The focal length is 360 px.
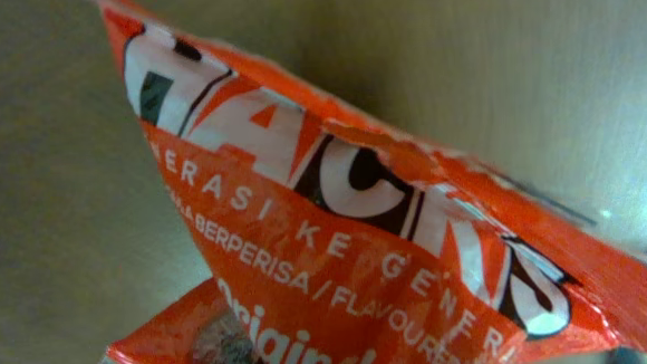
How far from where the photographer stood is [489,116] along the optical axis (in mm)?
98

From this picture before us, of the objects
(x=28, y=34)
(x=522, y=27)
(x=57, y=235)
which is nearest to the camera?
(x=522, y=27)

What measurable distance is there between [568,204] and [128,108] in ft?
0.47

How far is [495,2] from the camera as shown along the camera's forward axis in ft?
0.28

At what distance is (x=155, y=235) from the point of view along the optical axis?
14.6 centimetres

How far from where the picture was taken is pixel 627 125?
0.09 meters

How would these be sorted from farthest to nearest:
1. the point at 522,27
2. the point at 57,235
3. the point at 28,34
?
1. the point at 57,235
2. the point at 28,34
3. the point at 522,27

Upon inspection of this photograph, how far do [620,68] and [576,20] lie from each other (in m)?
0.02

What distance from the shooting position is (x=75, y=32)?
0.378 ft

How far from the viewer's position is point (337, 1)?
9.5 cm

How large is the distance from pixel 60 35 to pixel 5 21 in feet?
0.07

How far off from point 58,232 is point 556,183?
0.629 ft

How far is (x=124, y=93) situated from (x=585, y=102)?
5.41 inches

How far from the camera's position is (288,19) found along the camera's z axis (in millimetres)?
99

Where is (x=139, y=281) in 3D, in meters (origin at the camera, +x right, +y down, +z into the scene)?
(-0.081, 0.044, 0.160)

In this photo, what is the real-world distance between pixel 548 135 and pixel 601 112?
1.3 cm

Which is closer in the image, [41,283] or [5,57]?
[5,57]

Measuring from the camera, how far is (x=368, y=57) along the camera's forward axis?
9.9cm

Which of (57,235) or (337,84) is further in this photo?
(57,235)

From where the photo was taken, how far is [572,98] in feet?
0.30

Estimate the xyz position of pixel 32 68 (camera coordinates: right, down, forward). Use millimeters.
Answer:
(-99, -39, 125)

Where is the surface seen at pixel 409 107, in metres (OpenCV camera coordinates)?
(0.025, -0.021, 0.102)
